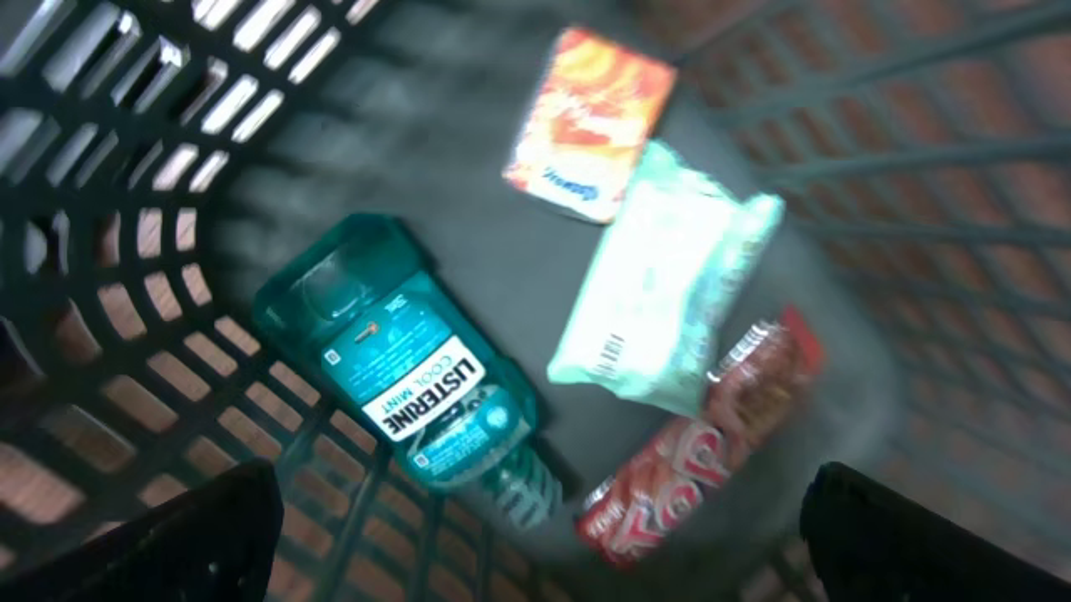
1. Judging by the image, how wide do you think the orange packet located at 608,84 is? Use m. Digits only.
0.055
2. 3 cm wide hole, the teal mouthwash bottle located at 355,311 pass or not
No.
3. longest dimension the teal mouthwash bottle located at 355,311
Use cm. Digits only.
17.5
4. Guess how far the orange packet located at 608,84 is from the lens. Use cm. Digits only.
24.9
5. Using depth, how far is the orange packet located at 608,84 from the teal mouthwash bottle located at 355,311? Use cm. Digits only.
15.5
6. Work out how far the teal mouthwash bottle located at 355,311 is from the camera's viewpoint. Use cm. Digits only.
24.4
